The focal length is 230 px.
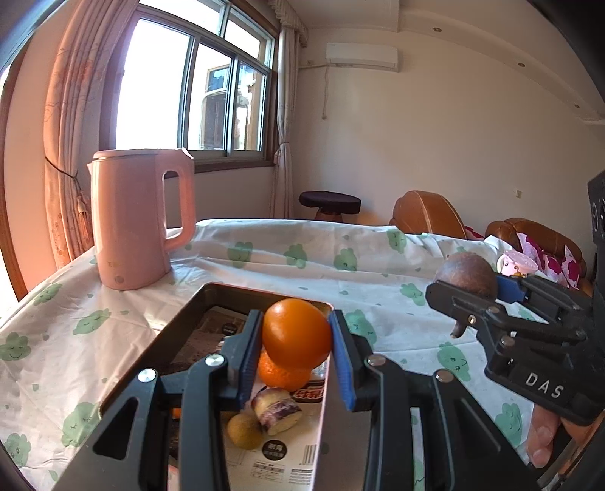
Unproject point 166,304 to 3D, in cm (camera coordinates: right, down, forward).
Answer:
(-17.6, 6.3, 27.4)

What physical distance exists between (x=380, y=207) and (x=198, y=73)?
2159 mm

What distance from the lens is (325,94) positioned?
2.08 m

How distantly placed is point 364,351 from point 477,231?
9.415ft

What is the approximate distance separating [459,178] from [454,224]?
1319 millimetres

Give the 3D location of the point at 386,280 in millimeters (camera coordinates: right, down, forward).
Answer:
(157, 37, 377)

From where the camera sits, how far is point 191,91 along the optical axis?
1.05 meters

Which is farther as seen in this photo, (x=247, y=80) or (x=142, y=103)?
(x=247, y=80)

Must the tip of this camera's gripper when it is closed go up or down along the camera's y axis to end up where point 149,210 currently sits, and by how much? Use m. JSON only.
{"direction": "up", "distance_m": 0.108}

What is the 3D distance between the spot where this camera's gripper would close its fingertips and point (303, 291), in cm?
19.2

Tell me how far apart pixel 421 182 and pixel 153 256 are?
2.52 m

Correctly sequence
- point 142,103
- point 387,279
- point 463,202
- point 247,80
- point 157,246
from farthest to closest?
point 463,202 > point 247,80 > point 142,103 > point 387,279 > point 157,246

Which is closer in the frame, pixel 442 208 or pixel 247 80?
pixel 442 208

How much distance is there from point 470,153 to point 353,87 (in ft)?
4.85

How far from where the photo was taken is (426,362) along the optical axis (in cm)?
21.2

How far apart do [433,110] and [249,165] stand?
2031 mm

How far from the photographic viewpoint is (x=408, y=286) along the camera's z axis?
368 mm

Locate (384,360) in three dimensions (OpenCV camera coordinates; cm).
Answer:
(3.3, 3.8, 7.5)

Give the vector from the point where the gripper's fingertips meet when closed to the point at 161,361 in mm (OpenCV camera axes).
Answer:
(-125, 61, 43)

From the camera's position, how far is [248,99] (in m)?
1.72

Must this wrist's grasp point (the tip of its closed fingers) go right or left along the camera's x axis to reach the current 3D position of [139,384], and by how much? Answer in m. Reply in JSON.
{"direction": "left", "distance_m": 0.054}

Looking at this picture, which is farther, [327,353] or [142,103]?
[142,103]

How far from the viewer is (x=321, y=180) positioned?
2460mm

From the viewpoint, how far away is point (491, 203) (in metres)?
1.87

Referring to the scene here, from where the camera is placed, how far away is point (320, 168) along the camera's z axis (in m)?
2.42

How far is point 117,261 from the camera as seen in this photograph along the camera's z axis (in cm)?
27.4

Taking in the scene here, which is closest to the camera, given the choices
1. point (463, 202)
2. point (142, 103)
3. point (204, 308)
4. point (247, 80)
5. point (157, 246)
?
point (204, 308)
